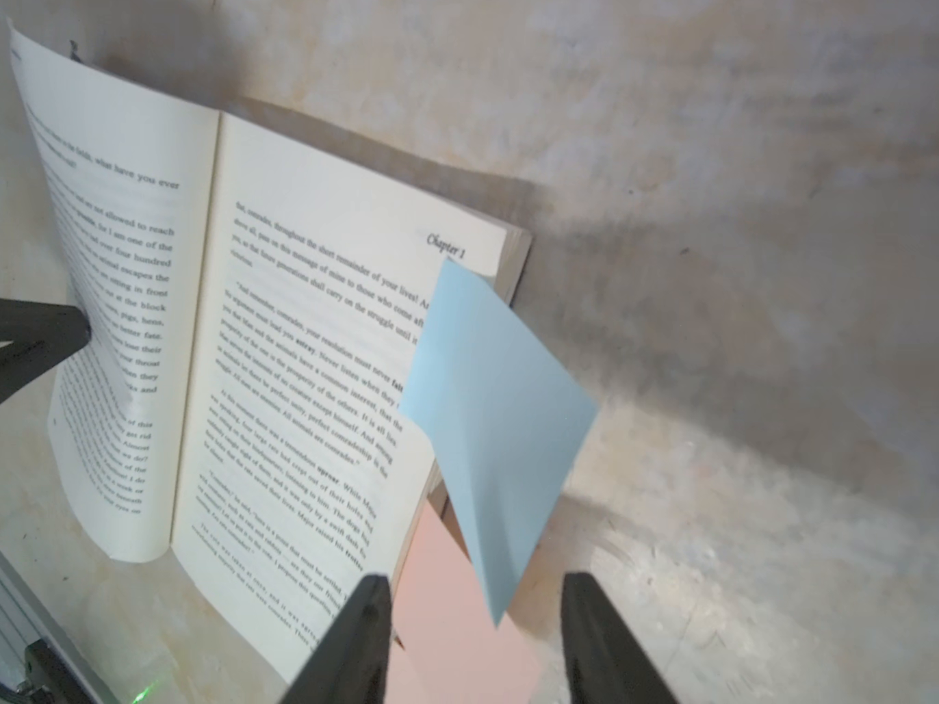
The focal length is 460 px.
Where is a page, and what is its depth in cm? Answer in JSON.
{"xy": [128, 144], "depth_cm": 17.1}
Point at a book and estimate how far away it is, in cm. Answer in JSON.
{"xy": [256, 261], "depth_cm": 18.6}
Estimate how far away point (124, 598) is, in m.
0.30
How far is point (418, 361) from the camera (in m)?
0.15
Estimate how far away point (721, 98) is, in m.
0.11
